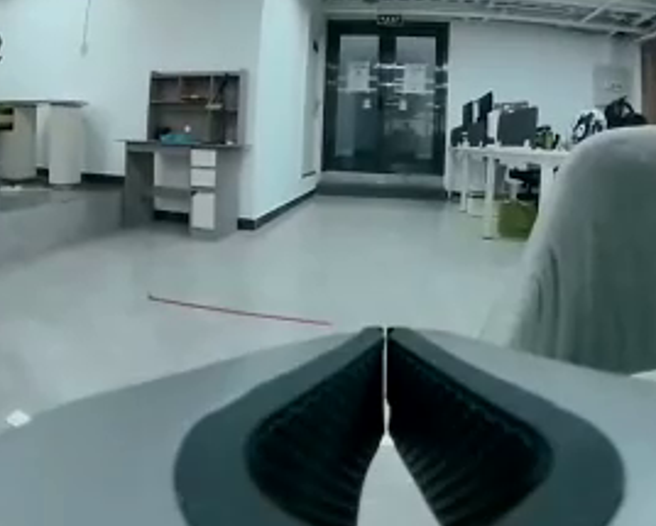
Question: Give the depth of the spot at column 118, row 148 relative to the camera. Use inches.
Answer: Approx. 122.4 inches.

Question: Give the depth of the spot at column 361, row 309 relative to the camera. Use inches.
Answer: Approx. 71.9 inches.

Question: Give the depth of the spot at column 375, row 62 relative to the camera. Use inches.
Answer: Approx. 153.3 inches.

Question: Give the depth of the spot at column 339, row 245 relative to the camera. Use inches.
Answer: Approx. 111.4 inches.

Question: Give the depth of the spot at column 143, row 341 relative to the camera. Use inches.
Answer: Approx. 56.9 inches.

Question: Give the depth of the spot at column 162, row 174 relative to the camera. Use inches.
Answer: Approx. 120.8 inches.

